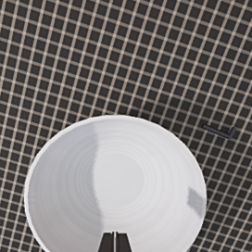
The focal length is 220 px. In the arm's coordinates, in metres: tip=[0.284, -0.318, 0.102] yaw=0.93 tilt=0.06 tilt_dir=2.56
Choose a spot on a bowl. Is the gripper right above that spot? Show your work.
Bowl: at (115, 193)
Going straight down, the gripper lands at: (115, 183)
Gap right in the image ≈ 0.000 m
Gap up in the image ≈ -0.011 m
Image right, in the arm's axes = (cos(yaw), sin(yaw)) = (cos(0.93), sin(0.93)) = (0.598, 0.802)
Image up, in the arm's axes = (-sin(yaw), cos(yaw)) = (-0.802, 0.598)
Move = gap right · image right + gap up · image up = 0.000 · (0.598, 0.802) + (-0.011) · (-0.802, 0.598) = (0.009, -0.007) m
New position = tip + move = (0.284, -0.318) + (0.009, -0.007) = (0.293, -0.325) m
Length of the move = √(0.009² + (-0.007)²) = 0.011 m
Lined up (within 0.02 m)? 0.011 < 0.02, so yes
